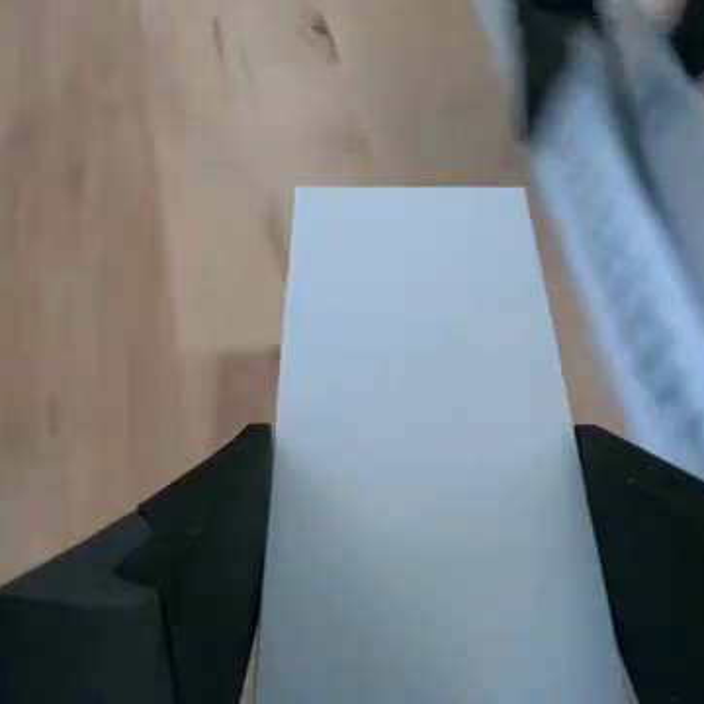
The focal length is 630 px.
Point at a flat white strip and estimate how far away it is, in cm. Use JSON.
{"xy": [413, 392], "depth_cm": 10.3}
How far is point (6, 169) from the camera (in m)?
0.241
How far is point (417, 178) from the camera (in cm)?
26.9
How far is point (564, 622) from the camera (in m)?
0.084
